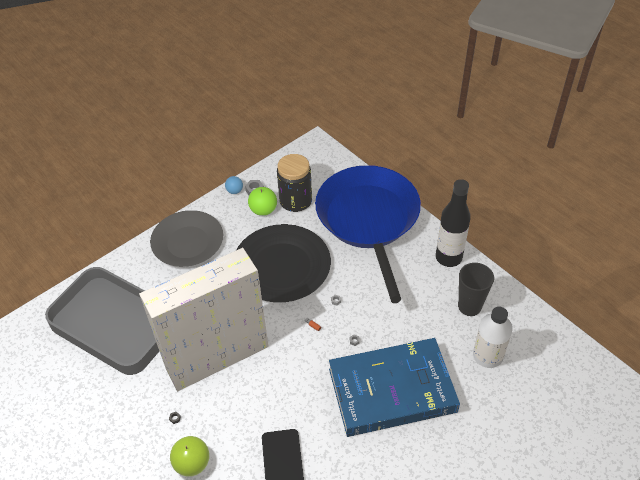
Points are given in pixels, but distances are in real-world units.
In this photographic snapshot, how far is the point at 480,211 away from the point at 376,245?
1245 millimetres

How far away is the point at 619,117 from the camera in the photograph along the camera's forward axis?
3128 millimetres

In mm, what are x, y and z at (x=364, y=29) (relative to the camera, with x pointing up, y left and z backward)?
(965, -204, -3539)

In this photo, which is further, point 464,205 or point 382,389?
point 464,205

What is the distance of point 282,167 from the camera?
5.656ft

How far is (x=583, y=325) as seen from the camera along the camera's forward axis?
8.231 ft

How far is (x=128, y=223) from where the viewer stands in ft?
9.282

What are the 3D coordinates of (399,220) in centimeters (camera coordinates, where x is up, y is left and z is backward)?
(4.5, -18.3, -177.4)

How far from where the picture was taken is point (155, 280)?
5.534 ft

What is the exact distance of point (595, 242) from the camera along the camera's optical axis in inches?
107.26

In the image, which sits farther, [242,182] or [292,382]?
[242,182]

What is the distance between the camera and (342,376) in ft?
4.879

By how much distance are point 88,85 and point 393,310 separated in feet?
7.270

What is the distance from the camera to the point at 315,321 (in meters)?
1.610

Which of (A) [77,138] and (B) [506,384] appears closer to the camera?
(B) [506,384]

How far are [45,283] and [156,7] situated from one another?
1630 mm

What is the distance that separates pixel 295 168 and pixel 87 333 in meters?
0.567

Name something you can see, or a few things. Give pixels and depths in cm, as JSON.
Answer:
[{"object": "cup", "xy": [476, 280], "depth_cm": 159.6}, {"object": "book", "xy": [392, 387], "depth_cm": 147.0}]
